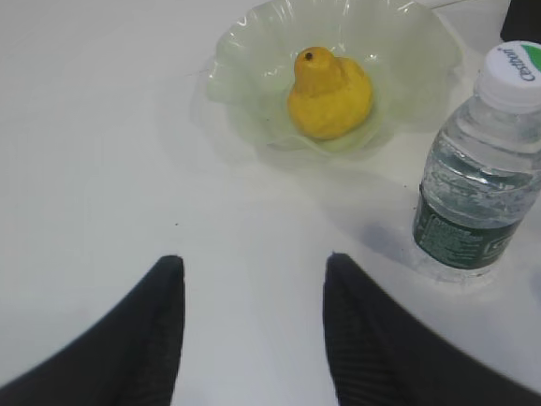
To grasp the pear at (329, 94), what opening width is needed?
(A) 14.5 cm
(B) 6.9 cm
(B)
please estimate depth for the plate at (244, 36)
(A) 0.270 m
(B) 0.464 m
(B)
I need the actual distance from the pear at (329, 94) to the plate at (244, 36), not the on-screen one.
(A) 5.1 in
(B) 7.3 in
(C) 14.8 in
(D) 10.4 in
(A)
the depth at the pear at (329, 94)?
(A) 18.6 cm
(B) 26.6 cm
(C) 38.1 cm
(C)
